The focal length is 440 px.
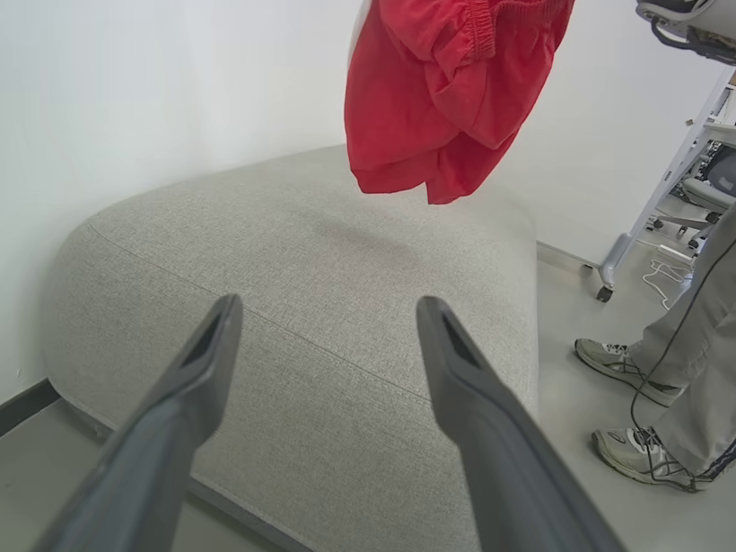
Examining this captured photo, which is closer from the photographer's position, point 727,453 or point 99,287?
point 99,287

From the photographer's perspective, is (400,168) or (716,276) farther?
(716,276)

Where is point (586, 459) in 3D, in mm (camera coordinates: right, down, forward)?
(448, 376, 905)

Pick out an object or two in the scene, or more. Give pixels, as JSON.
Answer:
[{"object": "red shorts", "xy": [442, 85]}]

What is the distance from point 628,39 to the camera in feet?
5.064

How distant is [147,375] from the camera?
432mm

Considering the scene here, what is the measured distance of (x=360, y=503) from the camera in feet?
1.333

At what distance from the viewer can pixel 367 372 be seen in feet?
1.304

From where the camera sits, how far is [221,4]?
59.1 cm

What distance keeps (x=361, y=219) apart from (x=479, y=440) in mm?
530

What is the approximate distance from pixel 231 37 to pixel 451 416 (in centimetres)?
70.0

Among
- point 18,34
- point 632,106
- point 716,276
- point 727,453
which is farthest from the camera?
point 632,106

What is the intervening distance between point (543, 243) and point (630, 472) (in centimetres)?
118.8

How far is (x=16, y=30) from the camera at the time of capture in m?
0.366

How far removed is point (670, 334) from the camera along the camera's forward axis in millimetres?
1130

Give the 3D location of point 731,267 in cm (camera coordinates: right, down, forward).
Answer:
(80.0, -1.9, 99.9)

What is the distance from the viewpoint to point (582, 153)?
1.744 m

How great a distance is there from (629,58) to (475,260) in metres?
1.425
